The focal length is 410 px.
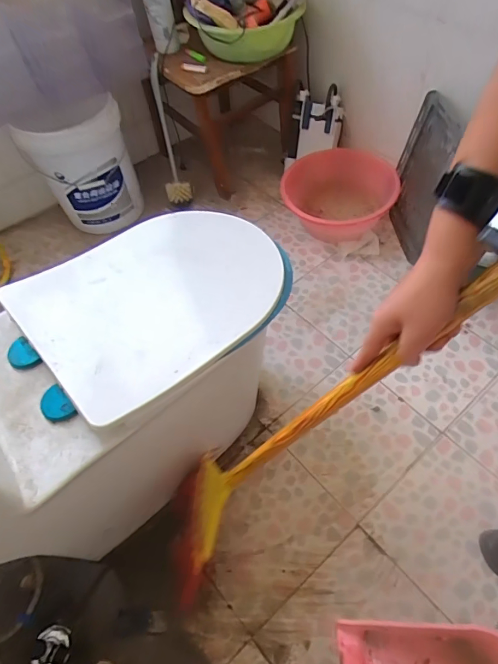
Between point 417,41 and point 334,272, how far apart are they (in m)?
0.68

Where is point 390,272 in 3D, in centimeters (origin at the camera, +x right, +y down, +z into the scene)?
(45.3, -18.5, 127.1)

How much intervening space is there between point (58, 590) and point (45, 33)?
1416mm

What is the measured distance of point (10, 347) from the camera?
2.437 ft

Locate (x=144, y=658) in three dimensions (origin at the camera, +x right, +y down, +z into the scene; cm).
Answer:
(-19.4, 62.3, 77.9)

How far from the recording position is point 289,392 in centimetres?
106.3

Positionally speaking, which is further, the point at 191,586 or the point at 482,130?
the point at 191,586

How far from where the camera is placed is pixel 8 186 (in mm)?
1547

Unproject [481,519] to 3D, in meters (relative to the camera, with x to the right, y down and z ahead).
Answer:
(0.513, 0.413, 0.841)

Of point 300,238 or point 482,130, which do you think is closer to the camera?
point 482,130

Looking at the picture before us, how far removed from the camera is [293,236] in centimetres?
142.0

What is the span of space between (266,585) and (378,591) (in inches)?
9.00

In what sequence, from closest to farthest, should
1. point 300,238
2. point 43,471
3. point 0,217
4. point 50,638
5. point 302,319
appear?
1. point 43,471
2. point 50,638
3. point 302,319
4. point 300,238
5. point 0,217

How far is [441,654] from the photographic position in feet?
1.67

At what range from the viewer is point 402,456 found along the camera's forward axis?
3.076ft

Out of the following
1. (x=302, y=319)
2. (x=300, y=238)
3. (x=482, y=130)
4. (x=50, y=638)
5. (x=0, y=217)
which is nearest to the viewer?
(x=482, y=130)

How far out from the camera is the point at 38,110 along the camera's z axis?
4.412ft

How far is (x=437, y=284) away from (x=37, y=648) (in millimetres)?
915

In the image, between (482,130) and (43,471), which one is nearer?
(482,130)

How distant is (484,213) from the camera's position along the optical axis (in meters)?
0.32

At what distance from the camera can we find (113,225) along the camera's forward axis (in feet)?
5.07

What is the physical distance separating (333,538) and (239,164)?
54.90 inches
